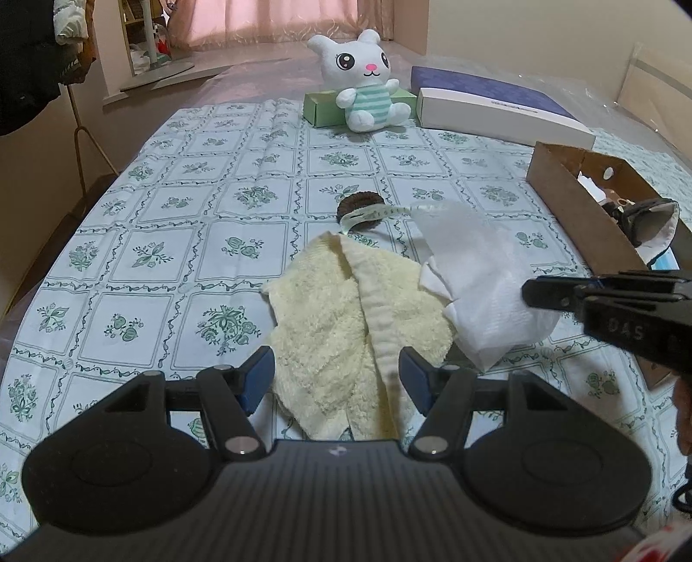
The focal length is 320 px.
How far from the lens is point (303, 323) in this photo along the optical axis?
0.187m

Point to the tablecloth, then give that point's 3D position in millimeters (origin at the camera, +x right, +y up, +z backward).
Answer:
(152,242), at (-195, 33, -298)

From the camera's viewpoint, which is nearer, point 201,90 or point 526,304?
point 526,304

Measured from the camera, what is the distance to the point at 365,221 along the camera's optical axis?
1.038ft

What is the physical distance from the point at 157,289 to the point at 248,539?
27.0 cm

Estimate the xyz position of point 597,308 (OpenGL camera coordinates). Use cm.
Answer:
(12.5, -1.6, -11.7)

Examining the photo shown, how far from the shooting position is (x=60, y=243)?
102.7 centimetres

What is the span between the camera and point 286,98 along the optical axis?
609mm

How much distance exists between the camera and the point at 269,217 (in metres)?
0.324

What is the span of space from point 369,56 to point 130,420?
51.6 cm

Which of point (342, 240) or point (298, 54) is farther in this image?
point (298, 54)

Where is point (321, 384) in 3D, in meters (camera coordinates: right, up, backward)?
(-0.009, -0.062, -0.174)

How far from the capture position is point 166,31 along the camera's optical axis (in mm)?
1353

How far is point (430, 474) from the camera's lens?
0.163ft

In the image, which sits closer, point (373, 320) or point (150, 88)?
point (373, 320)

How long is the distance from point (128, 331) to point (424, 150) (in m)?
0.439

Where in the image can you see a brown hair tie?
[357, 203]

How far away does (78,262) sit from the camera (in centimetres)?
27.4

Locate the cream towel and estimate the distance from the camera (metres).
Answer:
(342,311), 0.195 metres

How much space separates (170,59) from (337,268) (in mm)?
1979

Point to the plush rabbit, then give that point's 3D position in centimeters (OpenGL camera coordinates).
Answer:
[368,82], at (4.6, 28.9, -42.6)
